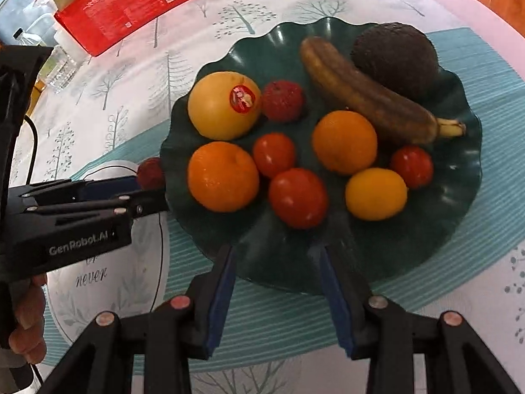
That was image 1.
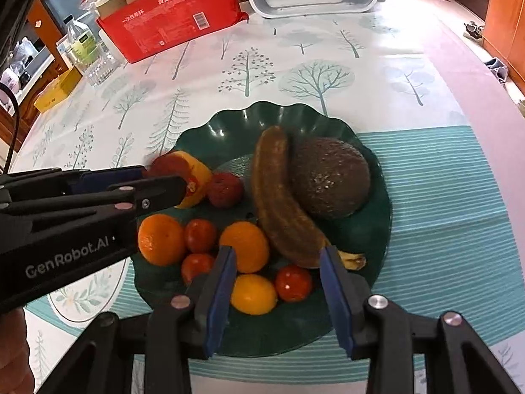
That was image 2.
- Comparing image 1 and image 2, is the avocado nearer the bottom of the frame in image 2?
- yes
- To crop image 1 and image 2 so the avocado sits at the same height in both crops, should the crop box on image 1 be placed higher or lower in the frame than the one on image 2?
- higher
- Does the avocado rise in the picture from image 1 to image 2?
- no
